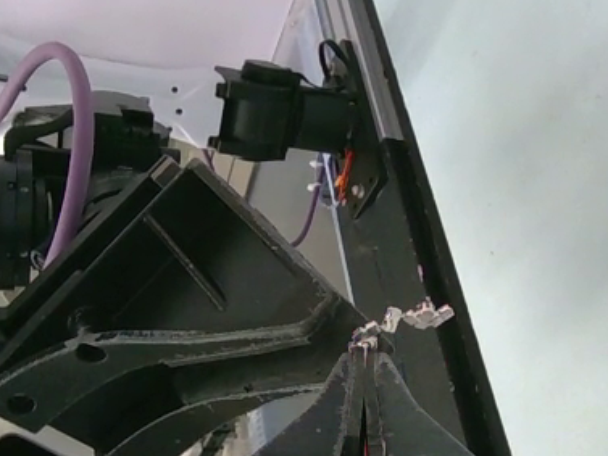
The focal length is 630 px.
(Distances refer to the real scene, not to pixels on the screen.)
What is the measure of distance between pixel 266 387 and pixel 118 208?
0.253 feet

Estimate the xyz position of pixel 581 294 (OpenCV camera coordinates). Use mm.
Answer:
(158, 37, 343)

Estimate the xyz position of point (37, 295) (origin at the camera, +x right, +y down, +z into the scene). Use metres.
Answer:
(-0.085, 0.022, 0.212)

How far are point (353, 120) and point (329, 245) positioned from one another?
14.2cm

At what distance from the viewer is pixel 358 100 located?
63.7 centimetres

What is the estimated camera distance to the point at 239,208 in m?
0.182

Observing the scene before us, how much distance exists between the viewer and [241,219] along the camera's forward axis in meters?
0.182

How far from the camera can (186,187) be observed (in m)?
0.197

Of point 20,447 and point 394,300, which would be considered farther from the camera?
point 394,300

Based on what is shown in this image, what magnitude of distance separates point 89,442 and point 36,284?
55 millimetres

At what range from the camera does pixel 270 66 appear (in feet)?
1.990

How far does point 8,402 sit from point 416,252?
14.38 inches

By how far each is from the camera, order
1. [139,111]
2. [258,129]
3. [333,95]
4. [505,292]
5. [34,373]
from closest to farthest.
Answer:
1. [34,373]
2. [139,111]
3. [505,292]
4. [258,129]
5. [333,95]

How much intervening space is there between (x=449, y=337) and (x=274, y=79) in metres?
0.288

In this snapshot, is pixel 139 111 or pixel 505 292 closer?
pixel 139 111

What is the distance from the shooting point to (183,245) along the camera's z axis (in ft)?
0.632

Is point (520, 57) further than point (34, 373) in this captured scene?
Yes

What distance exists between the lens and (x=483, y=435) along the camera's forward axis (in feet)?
1.355

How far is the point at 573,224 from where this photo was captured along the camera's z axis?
355mm

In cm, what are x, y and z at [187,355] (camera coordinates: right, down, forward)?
(-3.1, 3.5, 17.2)

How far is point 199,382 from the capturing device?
194 mm

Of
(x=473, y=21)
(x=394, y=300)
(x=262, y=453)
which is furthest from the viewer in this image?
(x=394, y=300)

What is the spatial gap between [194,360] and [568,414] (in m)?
0.257
